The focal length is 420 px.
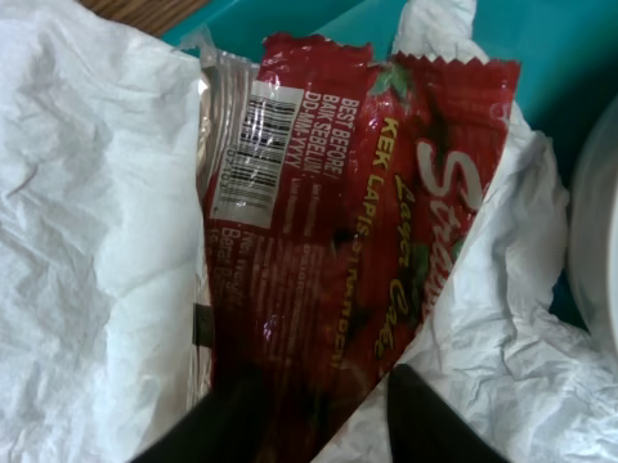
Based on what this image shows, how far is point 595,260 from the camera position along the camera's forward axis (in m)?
0.084

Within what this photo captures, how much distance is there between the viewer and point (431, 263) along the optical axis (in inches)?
3.64

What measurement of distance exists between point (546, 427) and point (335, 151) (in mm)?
90

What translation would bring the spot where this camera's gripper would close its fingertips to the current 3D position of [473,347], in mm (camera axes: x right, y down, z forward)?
(41, -3, 15)

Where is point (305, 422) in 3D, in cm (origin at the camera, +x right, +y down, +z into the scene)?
(-0.1, 4.3, 9.4)

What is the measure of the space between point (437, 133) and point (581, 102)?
0.045 meters

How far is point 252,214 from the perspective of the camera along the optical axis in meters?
0.093

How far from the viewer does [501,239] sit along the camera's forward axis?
0.105 m

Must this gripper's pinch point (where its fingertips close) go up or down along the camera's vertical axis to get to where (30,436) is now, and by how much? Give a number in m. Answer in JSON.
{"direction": "down", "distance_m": 0.021}

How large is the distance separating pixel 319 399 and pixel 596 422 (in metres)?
0.075

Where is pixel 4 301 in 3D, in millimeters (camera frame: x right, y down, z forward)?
(-74, 17, 103)

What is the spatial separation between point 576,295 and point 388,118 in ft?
0.208

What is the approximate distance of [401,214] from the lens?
0.093 m

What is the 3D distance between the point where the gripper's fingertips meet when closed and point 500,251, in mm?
55

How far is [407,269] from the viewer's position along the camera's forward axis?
93 mm

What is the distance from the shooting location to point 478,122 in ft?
0.291

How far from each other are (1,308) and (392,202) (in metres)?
0.097

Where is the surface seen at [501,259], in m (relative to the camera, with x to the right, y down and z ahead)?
(0.049, 0.007, 0.105)

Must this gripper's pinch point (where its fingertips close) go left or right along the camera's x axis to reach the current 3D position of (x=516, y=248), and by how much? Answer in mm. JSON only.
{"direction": "right", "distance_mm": 49}

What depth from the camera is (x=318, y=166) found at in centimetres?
9.3

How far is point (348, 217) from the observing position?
0.306 ft

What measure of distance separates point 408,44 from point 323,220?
48mm
